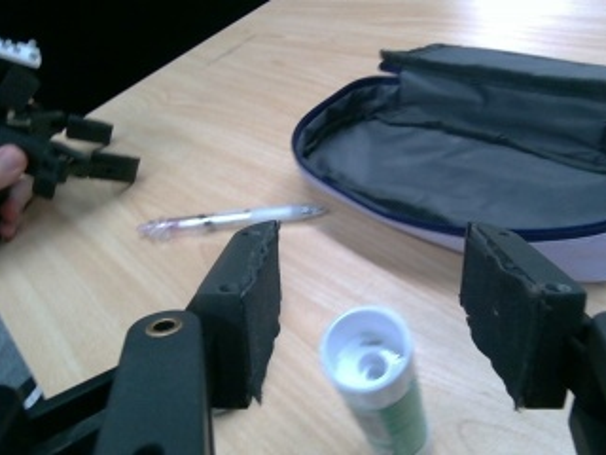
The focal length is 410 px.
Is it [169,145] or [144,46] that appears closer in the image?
[169,145]

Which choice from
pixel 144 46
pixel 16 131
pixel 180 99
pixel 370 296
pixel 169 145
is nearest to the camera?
pixel 370 296

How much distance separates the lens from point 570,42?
0.342 metres

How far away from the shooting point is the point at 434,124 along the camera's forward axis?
0.982 feet

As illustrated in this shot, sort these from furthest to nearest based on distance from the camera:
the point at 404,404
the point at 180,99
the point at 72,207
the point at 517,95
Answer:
the point at 180,99, the point at 72,207, the point at 517,95, the point at 404,404

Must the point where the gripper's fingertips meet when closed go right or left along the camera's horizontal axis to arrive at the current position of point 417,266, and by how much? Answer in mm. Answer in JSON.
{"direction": "right", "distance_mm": 49}

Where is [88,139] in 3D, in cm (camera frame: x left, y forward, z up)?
(21.5, 43.3, 8.9)

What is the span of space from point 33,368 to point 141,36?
658 mm

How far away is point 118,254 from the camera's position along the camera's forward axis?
1.060 ft

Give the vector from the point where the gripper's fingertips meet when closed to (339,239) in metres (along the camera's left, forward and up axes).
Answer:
(-0.006, 0.156, -0.002)

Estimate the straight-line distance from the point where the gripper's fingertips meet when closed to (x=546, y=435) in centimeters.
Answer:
12.6

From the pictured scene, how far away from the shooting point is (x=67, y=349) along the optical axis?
0.899 feet

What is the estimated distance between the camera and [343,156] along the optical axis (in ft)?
0.983

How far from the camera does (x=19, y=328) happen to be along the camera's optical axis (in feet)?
0.983

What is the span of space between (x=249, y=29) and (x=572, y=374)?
599 millimetres

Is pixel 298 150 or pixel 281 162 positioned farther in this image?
pixel 281 162

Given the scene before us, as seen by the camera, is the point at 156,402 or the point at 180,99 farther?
the point at 180,99

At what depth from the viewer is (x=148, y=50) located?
0.772 m

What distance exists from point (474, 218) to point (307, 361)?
12.5 centimetres

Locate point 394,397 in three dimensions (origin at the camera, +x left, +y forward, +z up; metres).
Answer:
(-0.027, 0.119, -0.050)

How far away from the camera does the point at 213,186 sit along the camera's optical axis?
346 mm

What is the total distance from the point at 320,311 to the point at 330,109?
0.156m

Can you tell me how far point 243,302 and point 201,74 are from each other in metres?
0.493

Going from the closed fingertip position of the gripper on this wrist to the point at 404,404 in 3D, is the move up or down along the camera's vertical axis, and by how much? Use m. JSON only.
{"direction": "down", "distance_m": 0.050}

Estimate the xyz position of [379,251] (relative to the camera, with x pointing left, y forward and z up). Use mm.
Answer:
(-48, 252, -15)

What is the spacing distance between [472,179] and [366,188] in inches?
2.71

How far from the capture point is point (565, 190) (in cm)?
23.0
